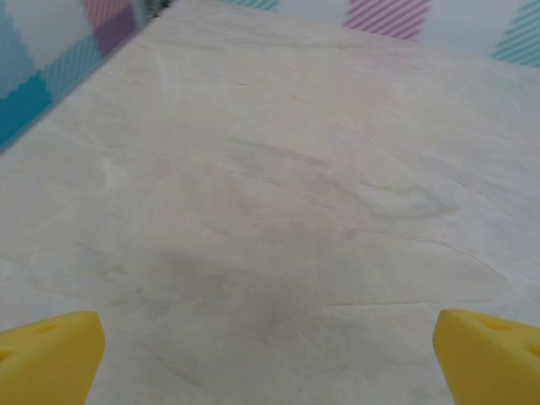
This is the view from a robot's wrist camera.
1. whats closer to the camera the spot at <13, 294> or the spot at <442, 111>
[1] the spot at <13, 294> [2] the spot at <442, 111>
1
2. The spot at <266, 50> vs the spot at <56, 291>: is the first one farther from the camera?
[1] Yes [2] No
1
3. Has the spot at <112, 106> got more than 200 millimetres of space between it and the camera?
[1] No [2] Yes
2
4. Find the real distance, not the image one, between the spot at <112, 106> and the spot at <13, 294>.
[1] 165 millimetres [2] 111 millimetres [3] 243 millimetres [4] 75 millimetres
1
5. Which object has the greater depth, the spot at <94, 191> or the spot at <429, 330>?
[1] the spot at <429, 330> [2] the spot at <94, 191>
2
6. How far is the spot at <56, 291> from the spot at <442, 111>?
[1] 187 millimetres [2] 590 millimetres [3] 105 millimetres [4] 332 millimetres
4
